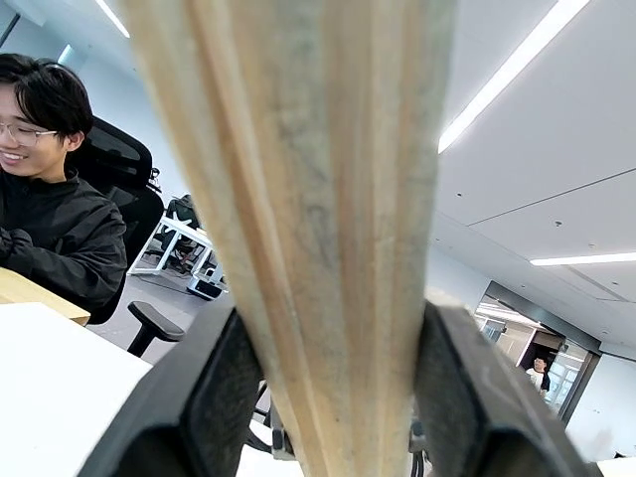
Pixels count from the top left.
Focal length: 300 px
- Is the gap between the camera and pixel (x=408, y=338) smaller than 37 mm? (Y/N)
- N.
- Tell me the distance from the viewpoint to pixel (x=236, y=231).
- 61 mm.
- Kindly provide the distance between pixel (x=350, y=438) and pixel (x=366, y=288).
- 57 mm.
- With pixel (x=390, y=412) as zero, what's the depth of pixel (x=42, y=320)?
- 372 mm.
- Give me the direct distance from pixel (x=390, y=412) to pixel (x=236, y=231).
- 69 mm.
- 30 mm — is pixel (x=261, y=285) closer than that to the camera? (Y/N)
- N.
